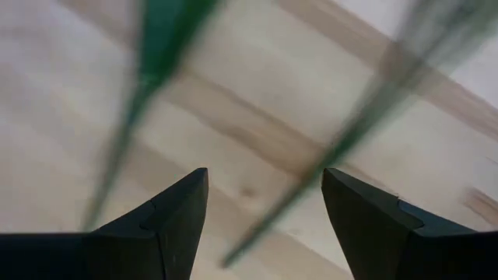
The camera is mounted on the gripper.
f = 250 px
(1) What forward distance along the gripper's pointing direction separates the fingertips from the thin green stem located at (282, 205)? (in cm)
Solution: approximately 4.1 centimeters
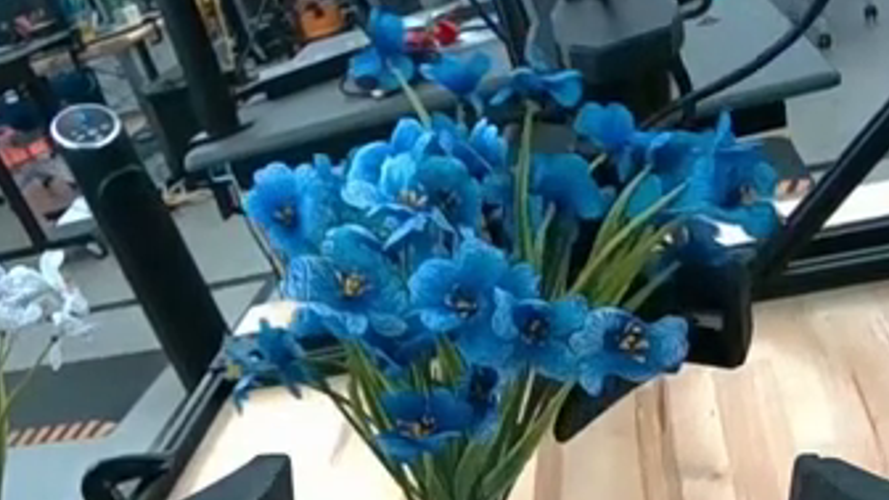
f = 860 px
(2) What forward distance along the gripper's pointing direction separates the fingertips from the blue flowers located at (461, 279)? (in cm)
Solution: approximately 14.1 centimeters
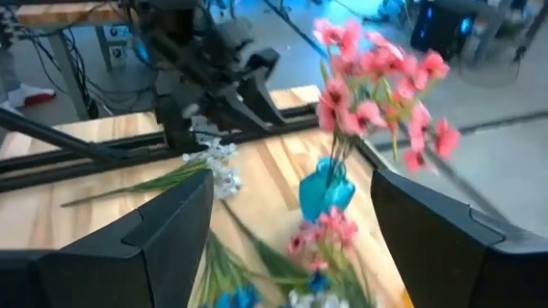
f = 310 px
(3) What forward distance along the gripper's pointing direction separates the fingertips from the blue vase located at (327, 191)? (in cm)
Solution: approximately 31.9 centimeters
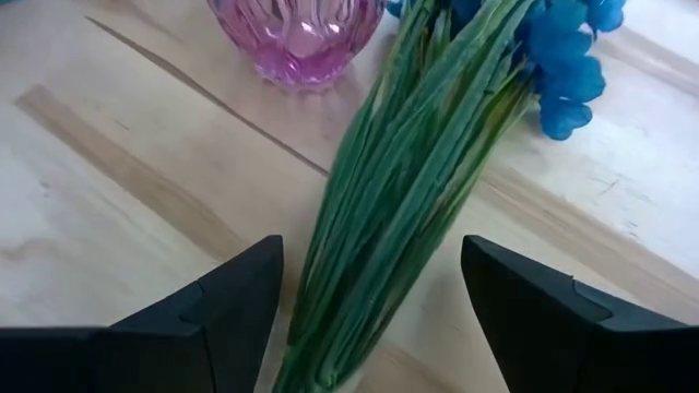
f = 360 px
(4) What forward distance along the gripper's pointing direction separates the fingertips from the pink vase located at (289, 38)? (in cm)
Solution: approximately 2.3 centimeters
